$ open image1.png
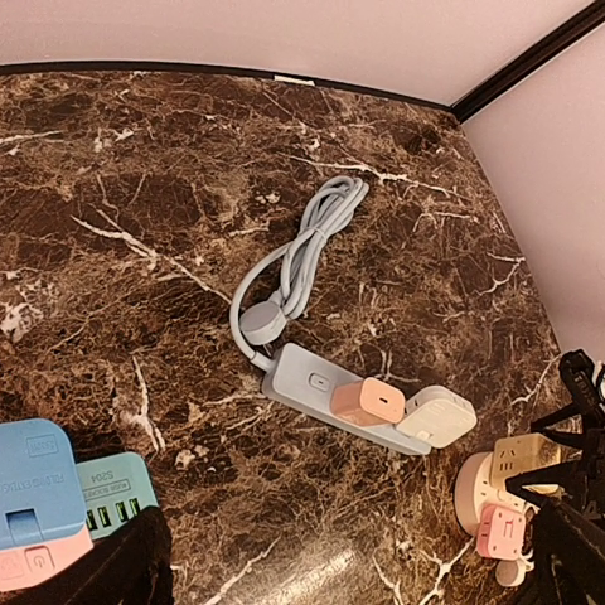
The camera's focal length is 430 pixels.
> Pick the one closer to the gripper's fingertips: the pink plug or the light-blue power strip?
light-blue power strip
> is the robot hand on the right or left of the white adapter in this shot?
left
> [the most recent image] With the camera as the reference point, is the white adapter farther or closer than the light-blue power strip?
farther
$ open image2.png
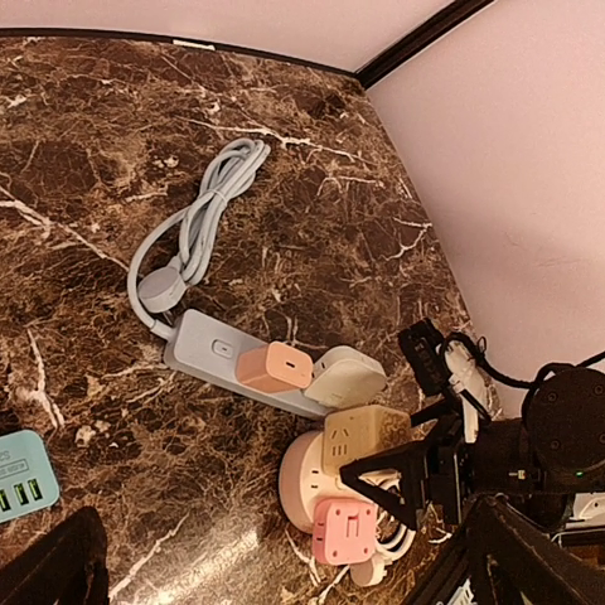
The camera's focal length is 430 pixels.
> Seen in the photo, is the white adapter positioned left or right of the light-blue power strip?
right
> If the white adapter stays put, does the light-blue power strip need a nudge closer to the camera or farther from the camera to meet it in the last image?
farther
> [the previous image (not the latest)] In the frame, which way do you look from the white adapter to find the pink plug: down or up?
down
